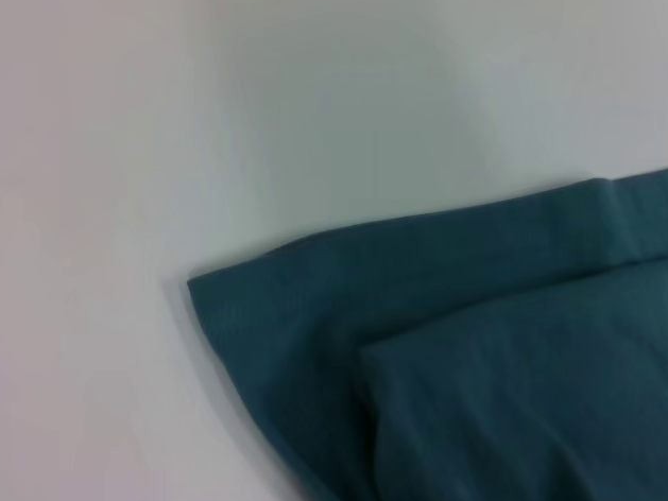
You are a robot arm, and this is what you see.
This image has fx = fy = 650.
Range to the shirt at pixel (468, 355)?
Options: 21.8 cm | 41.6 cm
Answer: 21.8 cm
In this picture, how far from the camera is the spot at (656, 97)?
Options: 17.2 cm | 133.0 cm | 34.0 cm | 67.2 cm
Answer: 34.0 cm
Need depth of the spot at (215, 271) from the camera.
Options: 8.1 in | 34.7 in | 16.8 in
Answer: 8.1 in
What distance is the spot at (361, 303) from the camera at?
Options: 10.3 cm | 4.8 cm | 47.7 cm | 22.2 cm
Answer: 22.2 cm
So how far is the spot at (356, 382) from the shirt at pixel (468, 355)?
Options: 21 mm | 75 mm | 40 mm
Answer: 40 mm
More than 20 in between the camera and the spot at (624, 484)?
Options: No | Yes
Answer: No
